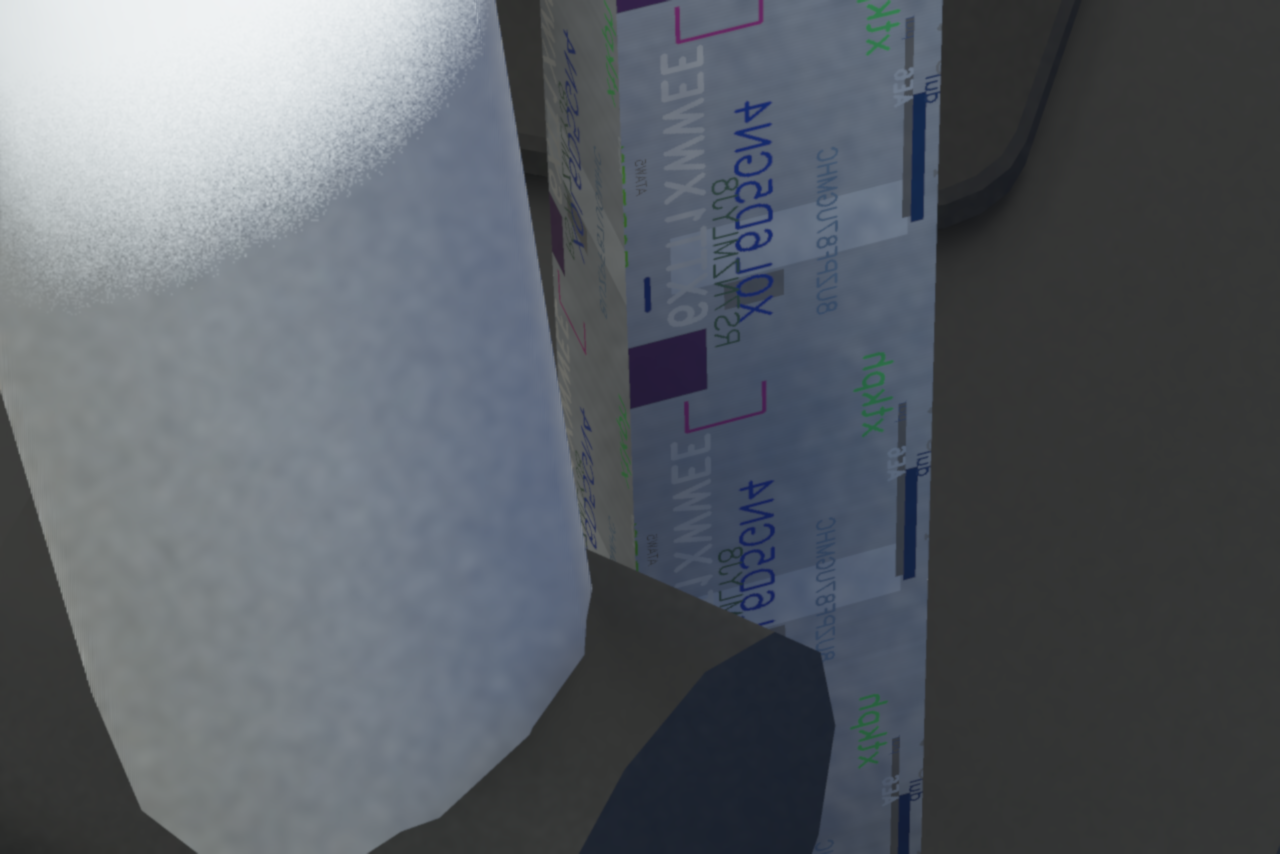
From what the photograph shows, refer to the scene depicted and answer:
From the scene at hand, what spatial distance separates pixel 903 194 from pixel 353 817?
136 millimetres

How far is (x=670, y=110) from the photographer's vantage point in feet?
2.305

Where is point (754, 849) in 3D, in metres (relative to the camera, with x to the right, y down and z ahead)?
(0.016, 0.059, 0.706)

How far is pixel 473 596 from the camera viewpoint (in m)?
0.631

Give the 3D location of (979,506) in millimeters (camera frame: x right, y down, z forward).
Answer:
(60, 14, 893)

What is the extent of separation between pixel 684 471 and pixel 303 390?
17.3 cm

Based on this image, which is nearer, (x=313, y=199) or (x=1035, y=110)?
(x=313, y=199)

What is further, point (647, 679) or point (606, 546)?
point (606, 546)

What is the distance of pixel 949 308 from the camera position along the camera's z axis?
3.046ft

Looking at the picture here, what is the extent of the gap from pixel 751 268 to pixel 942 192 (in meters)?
0.212

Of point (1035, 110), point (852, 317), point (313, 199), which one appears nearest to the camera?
point (313, 199)

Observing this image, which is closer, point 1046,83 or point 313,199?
point 313,199

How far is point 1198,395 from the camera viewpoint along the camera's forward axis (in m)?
0.911

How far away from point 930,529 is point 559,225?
15.6 cm

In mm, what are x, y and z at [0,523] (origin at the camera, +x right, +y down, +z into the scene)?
(-113, 17, 895)

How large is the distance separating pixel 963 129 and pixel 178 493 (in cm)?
37.0

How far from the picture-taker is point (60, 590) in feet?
2.243

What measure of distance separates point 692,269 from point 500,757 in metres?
0.097

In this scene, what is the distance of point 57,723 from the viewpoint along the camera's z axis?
26.75 inches

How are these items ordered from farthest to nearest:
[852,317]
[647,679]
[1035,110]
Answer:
[1035,110] → [852,317] → [647,679]

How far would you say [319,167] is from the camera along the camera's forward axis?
1.838 feet

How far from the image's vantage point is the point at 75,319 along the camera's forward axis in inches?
22.81

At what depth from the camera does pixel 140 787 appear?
26.33 inches
